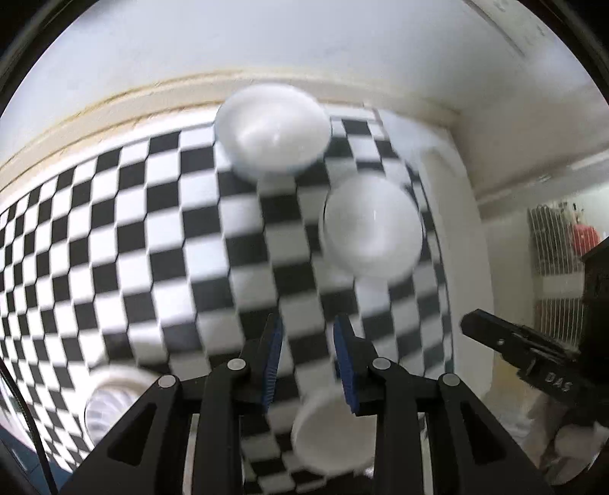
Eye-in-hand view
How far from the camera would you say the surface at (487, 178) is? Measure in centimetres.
33.3 cm
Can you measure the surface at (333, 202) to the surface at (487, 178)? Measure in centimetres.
34.7 cm
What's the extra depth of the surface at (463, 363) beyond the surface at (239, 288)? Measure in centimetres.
8.8 cm
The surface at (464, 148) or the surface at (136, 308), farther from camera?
The surface at (464, 148)
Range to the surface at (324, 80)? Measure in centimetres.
24.1 cm
